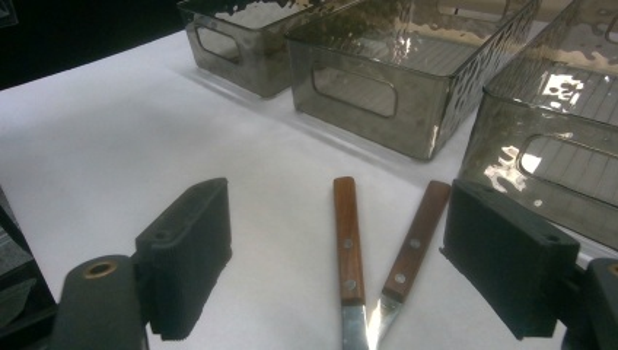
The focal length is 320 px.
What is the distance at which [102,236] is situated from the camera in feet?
0.748

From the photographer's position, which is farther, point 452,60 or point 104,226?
point 452,60

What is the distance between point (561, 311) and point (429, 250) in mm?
137

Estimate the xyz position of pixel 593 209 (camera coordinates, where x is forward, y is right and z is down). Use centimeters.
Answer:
(18.3, 16.6, 2.0)

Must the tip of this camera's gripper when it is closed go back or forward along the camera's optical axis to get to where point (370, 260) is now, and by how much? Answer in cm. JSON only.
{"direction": "forward", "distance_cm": 8.8}

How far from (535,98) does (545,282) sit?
324mm

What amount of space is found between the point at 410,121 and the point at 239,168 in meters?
0.144

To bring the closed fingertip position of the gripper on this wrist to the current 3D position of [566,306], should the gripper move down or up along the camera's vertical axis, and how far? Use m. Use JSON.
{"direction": "down", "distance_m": 0.021}

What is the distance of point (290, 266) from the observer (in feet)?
0.658

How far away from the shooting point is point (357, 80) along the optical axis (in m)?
0.254

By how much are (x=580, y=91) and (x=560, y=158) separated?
0.435ft

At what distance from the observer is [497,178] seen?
21.6 centimetres

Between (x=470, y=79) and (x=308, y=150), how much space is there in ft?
0.464

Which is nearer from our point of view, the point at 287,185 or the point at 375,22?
the point at 287,185

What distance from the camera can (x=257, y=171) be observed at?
0.268m

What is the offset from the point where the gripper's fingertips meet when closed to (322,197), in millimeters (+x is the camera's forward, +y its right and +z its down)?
(129, 2, 11)

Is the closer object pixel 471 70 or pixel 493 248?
pixel 493 248

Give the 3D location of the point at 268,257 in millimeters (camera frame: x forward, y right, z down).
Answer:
(206, -26, 54)

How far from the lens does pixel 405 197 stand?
0.772 ft

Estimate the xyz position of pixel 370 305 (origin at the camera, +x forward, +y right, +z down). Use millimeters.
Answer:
(179, 35, 74)

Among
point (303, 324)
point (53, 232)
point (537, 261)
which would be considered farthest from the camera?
point (53, 232)

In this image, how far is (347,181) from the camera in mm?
237

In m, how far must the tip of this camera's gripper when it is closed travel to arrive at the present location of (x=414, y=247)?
0.105

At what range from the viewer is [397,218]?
0.223 meters

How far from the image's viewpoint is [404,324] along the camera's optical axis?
170mm

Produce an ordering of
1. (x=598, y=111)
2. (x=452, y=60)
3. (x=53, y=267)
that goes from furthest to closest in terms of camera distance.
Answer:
(x=452, y=60) > (x=598, y=111) > (x=53, y=267)

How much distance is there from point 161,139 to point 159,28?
0.416 meters
